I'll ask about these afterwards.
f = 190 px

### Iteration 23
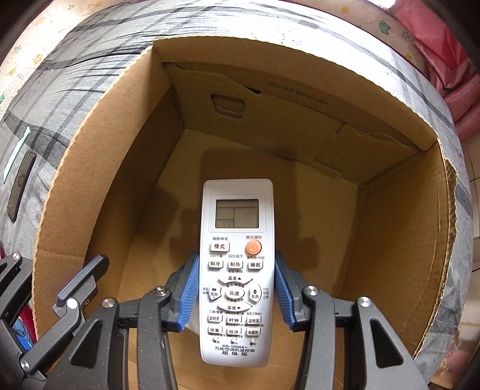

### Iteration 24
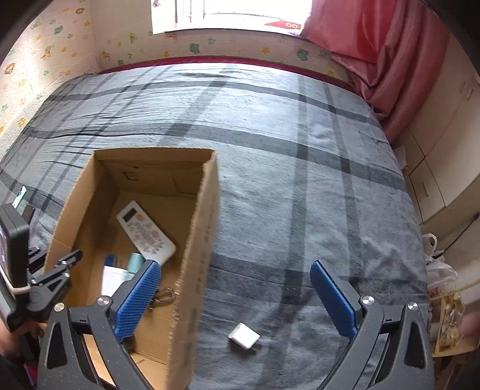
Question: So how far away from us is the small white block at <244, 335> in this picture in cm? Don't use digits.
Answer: twenty centimetres

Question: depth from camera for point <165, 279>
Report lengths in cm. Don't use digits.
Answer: twenty-five centimetres

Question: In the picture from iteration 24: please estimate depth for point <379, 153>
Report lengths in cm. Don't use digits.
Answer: forty-two centimetres

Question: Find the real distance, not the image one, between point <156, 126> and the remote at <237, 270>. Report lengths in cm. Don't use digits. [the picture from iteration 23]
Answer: thirteen centimetres

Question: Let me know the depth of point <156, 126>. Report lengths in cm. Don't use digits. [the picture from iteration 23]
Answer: fourteen centimetres

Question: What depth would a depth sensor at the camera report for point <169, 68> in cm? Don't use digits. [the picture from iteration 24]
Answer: sixty-five centimetres

